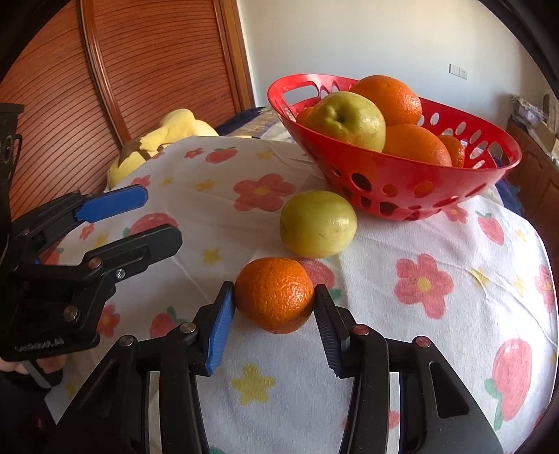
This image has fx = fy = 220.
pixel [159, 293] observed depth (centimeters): 15.5
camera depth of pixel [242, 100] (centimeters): 110.2
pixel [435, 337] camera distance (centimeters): 10.3
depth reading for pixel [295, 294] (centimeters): 10.2
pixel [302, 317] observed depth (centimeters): 10.3
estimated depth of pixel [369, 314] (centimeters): 12.6
